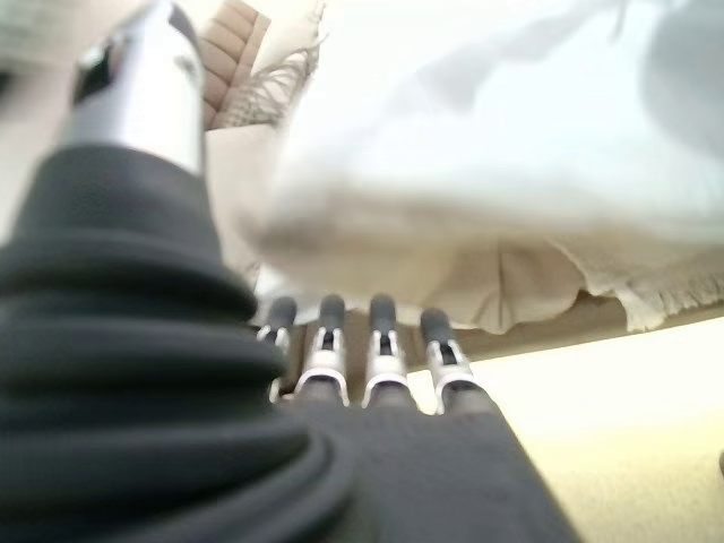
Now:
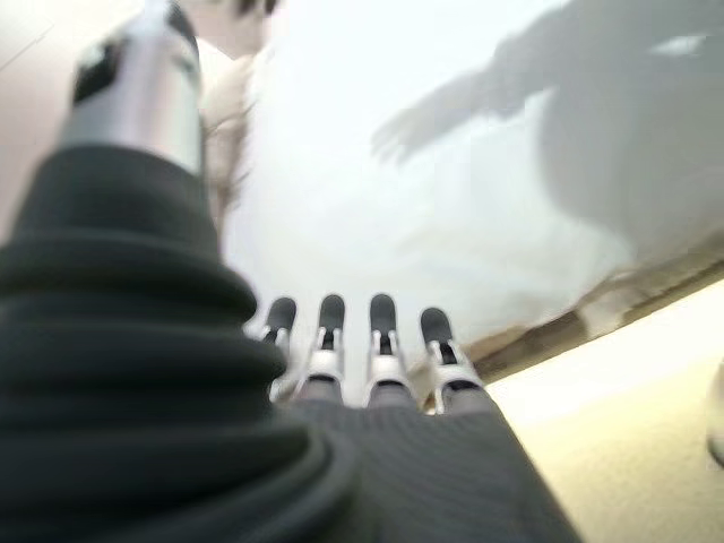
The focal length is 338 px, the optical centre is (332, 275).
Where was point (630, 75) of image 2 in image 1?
out of view
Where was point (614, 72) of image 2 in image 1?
out of view
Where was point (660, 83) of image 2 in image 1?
out of view
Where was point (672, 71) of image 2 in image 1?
out of view
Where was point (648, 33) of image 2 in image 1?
out of view
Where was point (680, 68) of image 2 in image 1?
out of view
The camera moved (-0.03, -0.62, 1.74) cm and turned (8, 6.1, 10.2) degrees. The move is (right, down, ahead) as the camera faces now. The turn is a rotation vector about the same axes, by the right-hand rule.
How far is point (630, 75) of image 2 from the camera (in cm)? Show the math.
Same point in image 1: out of view, so can't triangulate
Depth ≈ 27.9 cm
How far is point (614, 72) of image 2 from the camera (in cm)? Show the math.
Same point in image 1: out of view, so can't triangulate
Depth ≈ 28.3 cm
